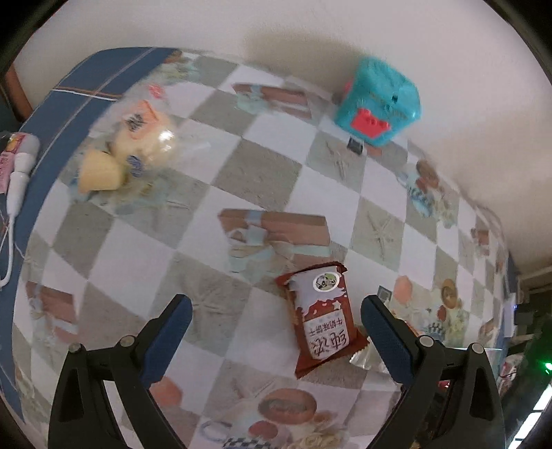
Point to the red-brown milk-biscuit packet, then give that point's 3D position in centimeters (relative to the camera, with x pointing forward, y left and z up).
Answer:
(323, 319), at (13.9, -3.4, -5.8)

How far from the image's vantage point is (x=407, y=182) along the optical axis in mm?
230

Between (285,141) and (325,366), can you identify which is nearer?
(325,366)

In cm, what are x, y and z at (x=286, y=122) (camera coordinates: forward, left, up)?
(20.8, -1.2, 12.7)

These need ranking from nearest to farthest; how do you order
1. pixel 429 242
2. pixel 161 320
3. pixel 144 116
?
pixel 161 320
pixel 144 116
pixel 429 242

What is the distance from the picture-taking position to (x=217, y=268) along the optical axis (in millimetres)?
156

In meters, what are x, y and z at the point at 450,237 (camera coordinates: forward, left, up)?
(0.230, -0.253, 0.000)

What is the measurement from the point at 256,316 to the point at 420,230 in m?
0.212

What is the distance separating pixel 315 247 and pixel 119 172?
0.181 m

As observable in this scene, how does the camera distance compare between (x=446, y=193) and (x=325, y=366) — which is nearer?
(x=325, y=366)

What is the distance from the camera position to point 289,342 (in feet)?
0.503

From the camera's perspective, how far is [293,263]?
17.0 cm

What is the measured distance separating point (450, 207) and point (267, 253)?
0.297m

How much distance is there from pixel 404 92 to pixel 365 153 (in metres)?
0.093

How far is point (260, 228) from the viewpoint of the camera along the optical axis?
6.76 inches

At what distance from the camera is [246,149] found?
0.617ft

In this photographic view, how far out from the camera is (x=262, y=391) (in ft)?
0.451

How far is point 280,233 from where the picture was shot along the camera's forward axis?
17.4cm
